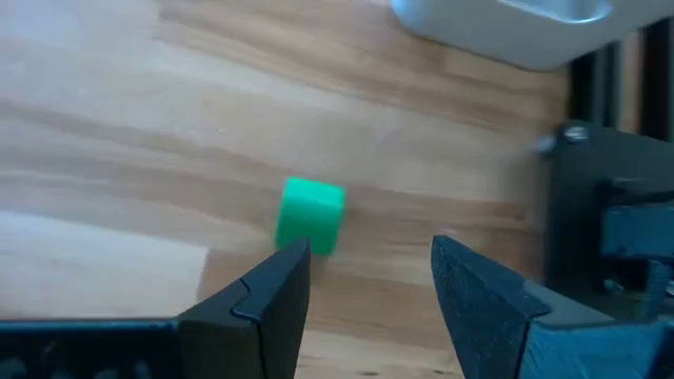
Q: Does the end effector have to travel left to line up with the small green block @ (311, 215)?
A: Yep
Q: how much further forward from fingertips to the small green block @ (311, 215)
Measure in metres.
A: 0.060 metres forward.
